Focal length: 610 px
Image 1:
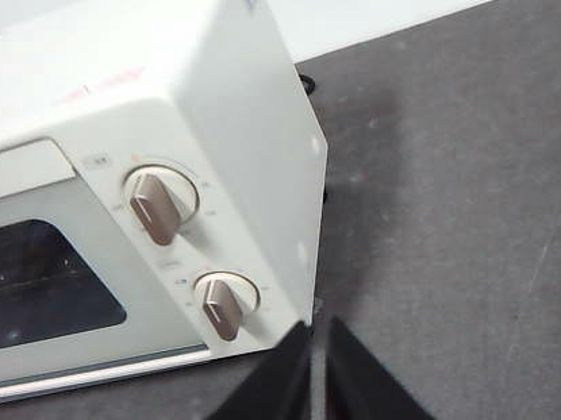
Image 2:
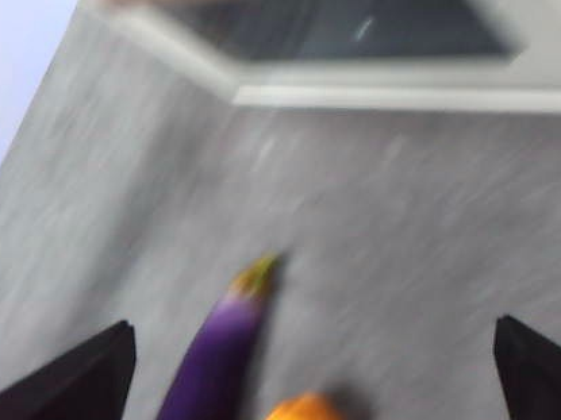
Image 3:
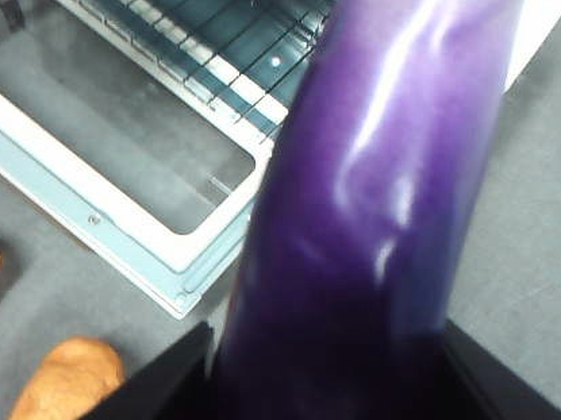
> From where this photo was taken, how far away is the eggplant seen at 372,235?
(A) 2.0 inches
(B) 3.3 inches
(B) 3.3 inches
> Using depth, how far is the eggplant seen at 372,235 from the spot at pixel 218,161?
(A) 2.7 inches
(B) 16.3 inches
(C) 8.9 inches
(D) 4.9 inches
(B) 16.3 inches
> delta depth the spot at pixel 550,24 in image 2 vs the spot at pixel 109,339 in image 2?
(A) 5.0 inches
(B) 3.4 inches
(A) 5.0 inches
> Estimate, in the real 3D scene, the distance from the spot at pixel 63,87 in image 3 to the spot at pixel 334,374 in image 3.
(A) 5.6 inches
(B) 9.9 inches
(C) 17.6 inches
(C) 17.6 inches
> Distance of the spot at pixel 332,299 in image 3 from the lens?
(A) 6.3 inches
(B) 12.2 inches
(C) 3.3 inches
(C) 3.3 inches
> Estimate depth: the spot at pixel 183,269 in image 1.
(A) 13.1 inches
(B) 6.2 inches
(A) 13.1 inches
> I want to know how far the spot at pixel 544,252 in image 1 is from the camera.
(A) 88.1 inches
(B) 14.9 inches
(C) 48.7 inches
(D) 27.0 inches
(B) 14.9 inches
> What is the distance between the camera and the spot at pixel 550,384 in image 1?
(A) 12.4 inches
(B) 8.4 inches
(A) 12.4 inches
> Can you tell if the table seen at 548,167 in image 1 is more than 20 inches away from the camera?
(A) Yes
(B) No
(B) No
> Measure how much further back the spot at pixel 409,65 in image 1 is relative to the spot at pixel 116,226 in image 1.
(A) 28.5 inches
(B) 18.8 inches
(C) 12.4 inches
(C) 12.4 inches
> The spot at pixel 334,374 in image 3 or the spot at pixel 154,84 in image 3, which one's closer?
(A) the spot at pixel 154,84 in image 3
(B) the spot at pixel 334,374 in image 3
(B) the spot at pixel 334,374 in image 3
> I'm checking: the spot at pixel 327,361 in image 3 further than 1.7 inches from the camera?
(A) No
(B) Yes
(B) Yes
